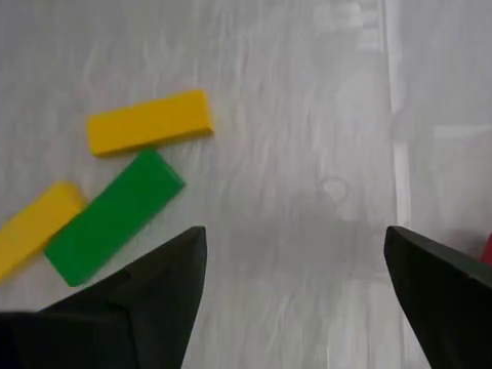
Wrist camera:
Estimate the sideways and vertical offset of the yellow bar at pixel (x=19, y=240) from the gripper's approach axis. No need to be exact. left by 161 mm, down by 49 mm
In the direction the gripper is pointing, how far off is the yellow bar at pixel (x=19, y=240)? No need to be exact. ~83 mm
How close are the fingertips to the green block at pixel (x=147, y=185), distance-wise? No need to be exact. ~121 mm
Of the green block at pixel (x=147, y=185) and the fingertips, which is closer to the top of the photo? the green block at pixel (x=147, y=185)
